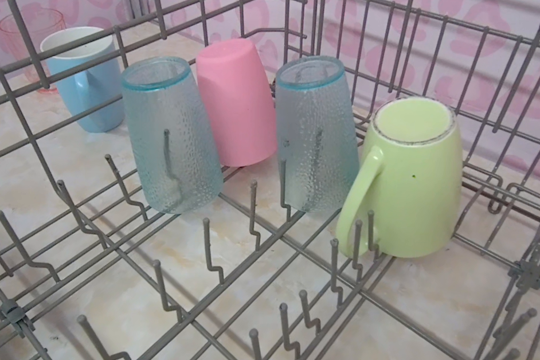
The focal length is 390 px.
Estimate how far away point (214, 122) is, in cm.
39.3
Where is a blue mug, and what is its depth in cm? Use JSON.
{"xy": [90, 87], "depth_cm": 45.9}
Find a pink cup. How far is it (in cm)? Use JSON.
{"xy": [235, 92], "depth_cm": 37.6}
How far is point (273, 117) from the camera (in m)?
0.41
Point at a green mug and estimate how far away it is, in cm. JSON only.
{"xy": [411, 167], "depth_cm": 27.9}
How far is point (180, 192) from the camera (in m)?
0.37
